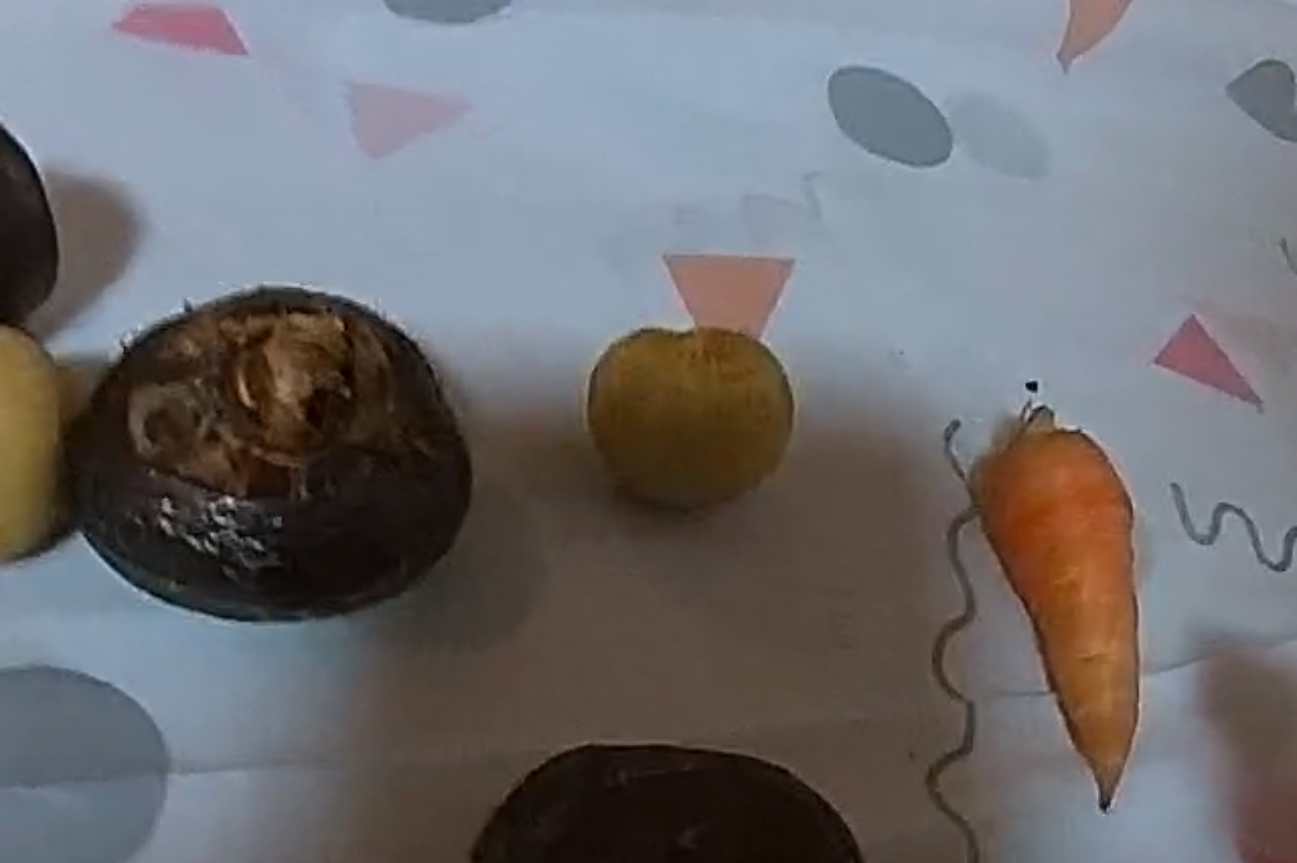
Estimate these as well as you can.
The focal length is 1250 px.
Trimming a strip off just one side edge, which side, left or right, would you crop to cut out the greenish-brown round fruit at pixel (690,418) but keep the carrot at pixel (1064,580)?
left
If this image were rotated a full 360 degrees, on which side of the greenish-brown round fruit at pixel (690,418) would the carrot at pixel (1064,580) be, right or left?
right
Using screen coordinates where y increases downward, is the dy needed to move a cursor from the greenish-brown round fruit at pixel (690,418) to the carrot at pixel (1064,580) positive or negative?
positive
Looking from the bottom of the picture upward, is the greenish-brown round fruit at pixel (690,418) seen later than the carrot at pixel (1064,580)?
yes
